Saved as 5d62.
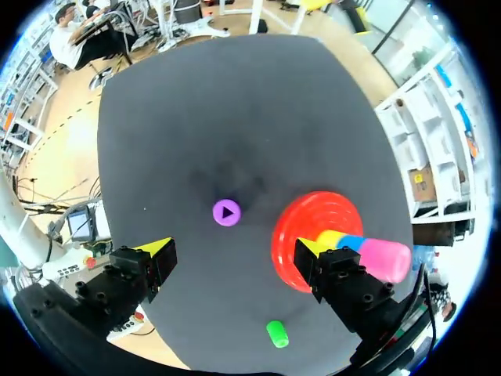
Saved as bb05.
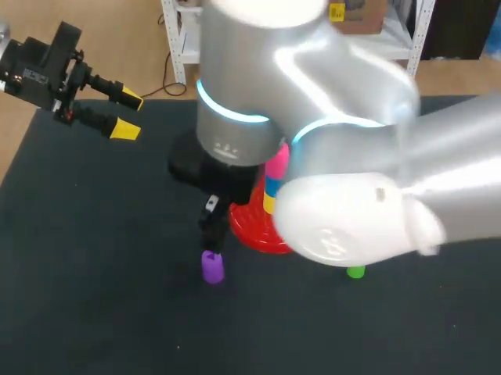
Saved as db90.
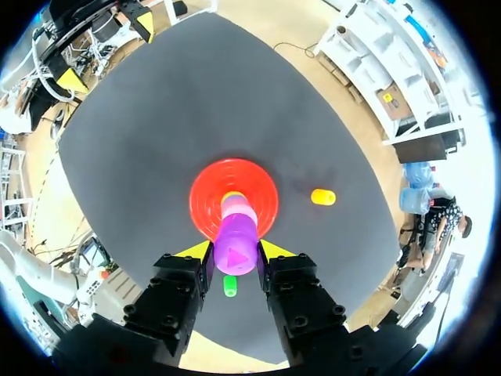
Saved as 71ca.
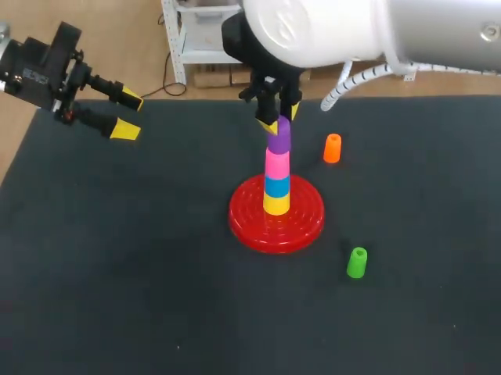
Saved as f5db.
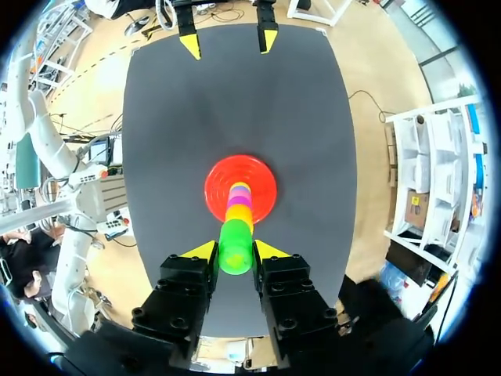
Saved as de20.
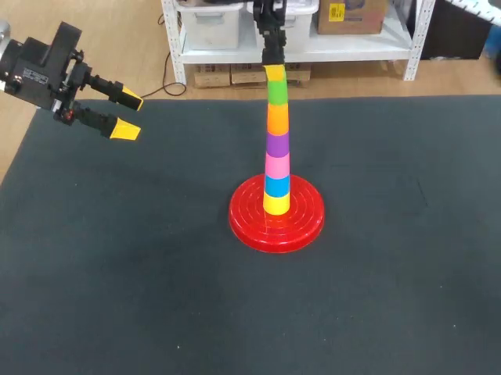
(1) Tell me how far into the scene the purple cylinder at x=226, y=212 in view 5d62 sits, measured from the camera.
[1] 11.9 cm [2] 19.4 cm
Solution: [2]
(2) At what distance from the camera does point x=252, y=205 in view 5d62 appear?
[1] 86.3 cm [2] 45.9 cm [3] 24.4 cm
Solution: [3]
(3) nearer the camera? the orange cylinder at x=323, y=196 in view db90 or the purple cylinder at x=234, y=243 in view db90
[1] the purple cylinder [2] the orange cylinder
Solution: [1]
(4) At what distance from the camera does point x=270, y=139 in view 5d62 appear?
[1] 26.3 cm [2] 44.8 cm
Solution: [1]
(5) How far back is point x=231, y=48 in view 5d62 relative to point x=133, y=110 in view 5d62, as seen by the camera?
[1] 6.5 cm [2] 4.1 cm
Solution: [2]
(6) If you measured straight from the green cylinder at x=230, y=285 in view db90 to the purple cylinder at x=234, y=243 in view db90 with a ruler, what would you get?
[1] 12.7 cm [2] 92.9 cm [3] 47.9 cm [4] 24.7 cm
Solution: [4]
